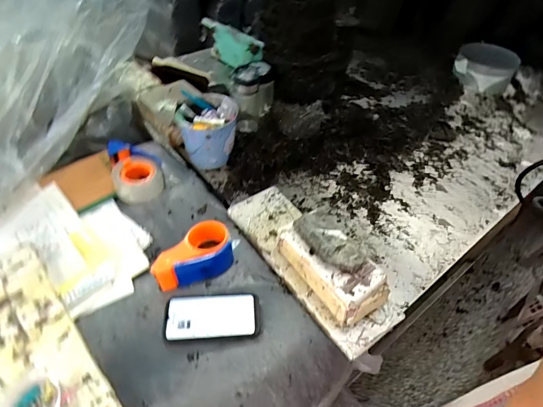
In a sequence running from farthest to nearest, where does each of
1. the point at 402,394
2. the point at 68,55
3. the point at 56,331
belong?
the point at 402,394 > the point at 68,55 > the point at 56,331

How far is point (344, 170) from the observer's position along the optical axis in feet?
2.94

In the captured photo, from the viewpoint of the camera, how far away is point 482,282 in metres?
1.45

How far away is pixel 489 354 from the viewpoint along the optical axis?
1.25 m

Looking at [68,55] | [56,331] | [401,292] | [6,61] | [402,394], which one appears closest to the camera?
[56,331]

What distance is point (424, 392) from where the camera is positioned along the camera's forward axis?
116.5 centimetres

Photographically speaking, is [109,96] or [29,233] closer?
[29,233]

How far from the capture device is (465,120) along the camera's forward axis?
1073mm

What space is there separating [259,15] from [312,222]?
56.8 cm

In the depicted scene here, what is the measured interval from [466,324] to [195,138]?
1248 mm

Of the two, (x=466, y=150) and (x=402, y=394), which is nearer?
(x=466, y=150)

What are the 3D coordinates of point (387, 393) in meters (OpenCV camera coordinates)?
(0.397, 0.650, 1.161)

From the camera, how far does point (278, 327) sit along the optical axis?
0.60 metres

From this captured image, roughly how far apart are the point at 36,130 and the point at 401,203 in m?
0.86

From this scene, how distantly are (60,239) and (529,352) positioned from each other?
1.15 m

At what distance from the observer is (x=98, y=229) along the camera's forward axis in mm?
718

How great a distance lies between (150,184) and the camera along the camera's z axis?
760 mm

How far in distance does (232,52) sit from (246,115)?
37.6cm

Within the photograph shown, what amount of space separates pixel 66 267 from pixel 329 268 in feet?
1.62

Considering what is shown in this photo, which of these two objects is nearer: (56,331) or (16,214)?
(56,331)

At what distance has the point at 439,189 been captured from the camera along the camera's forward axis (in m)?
0.86

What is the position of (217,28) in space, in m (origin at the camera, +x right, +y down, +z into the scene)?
(-0.182, -0.589, 1.141)

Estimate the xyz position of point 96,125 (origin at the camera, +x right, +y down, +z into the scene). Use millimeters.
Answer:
(-461, -206, 899)
